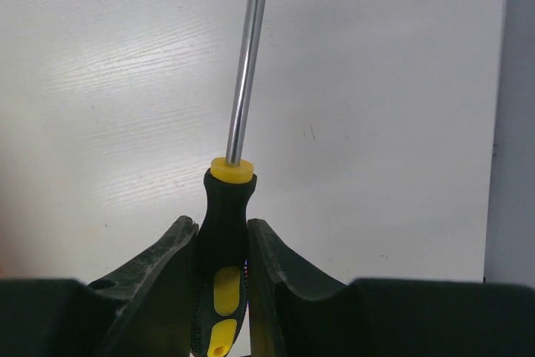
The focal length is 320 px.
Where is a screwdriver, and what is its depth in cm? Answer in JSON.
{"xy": [220, 297], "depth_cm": 12.4}
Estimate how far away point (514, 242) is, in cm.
35.6
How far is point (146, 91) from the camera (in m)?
0.317
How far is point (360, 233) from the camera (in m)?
0.380
